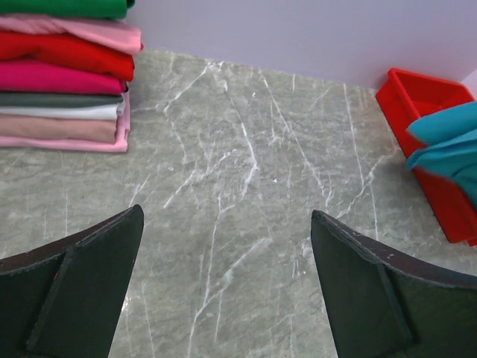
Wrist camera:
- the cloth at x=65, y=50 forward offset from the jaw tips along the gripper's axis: 24.2cm
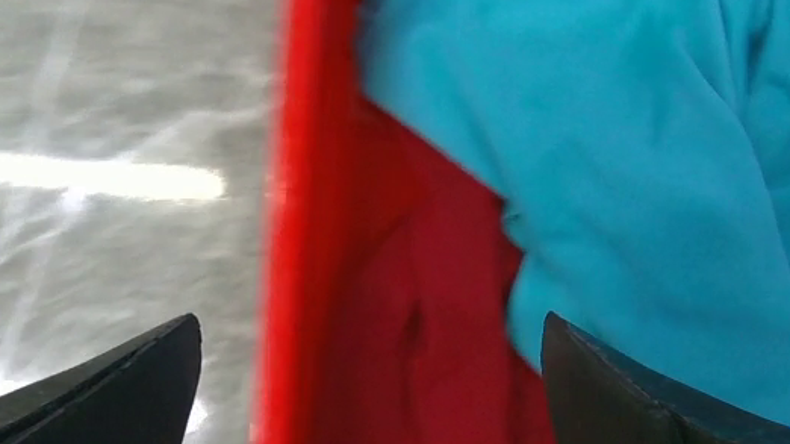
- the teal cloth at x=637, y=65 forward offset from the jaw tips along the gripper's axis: 14.5cm
